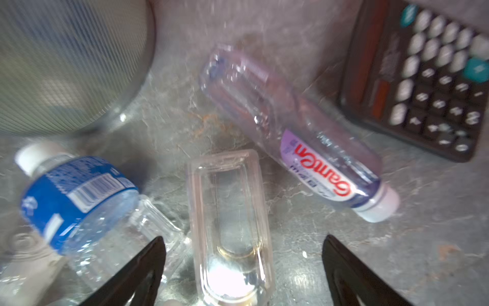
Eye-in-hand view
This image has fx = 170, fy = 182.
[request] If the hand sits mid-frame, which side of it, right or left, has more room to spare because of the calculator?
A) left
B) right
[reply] A)
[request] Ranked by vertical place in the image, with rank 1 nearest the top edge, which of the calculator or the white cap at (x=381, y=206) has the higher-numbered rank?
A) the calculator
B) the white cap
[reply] B)
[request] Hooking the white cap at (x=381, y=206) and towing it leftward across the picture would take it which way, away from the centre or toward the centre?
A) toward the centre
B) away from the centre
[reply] A)
